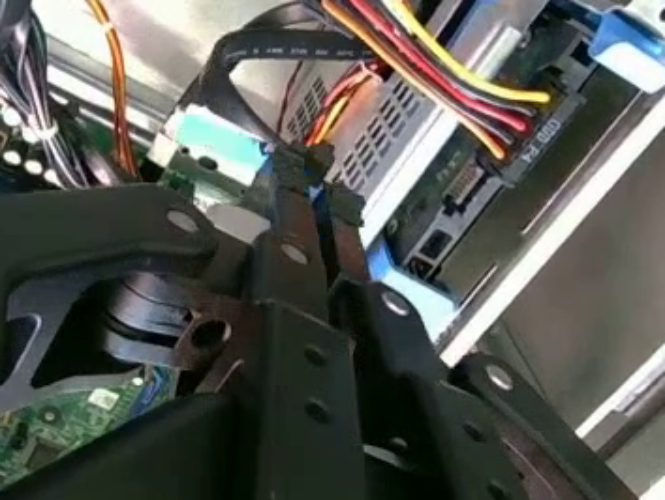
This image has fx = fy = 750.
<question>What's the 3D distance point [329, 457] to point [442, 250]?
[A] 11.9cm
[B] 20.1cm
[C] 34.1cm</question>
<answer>[A] 11.9cm</answer>
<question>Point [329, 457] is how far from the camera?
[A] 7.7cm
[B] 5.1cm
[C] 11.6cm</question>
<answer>[A] 7.7cm</answer>
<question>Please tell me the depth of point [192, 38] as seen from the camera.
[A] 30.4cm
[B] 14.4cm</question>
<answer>[A] 30.4cm</answer>
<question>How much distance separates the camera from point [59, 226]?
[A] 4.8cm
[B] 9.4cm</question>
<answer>[B] 9.4cm</answer>
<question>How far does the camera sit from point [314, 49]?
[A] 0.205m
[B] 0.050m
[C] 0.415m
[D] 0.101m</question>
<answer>[A] 0.205m</answer>
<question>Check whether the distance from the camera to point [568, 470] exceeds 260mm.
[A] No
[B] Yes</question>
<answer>[A] No</answer>
